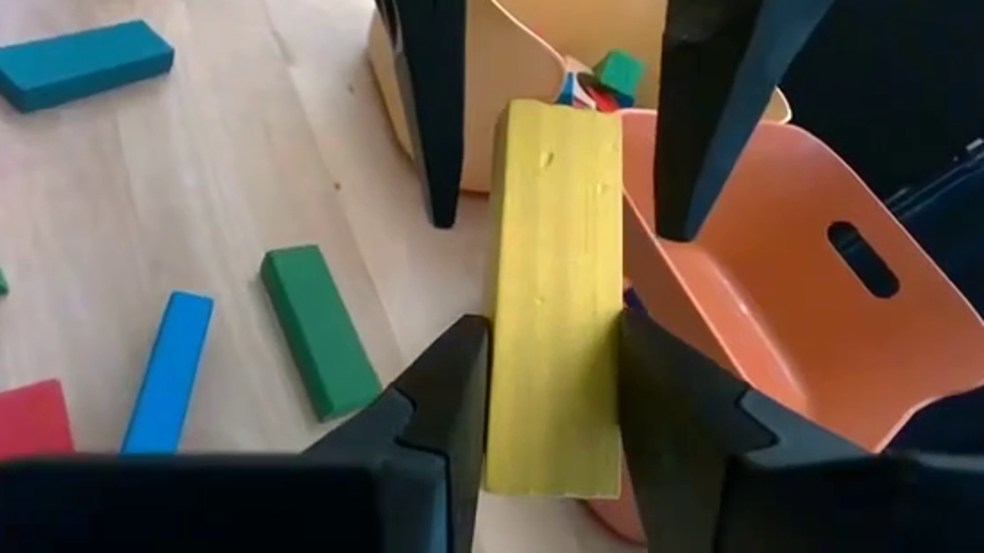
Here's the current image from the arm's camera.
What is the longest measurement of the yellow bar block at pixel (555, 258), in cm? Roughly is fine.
That's around 7 centimetres.
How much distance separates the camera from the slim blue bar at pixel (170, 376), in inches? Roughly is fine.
I'd say 7 inches.
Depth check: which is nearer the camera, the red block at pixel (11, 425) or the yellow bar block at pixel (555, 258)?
The yellow bar block is nearer.
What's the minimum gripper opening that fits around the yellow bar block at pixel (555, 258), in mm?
Around 25 millimetres, I'd say.
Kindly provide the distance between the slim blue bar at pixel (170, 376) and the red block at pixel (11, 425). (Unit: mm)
Estimated: 41 millimetres.
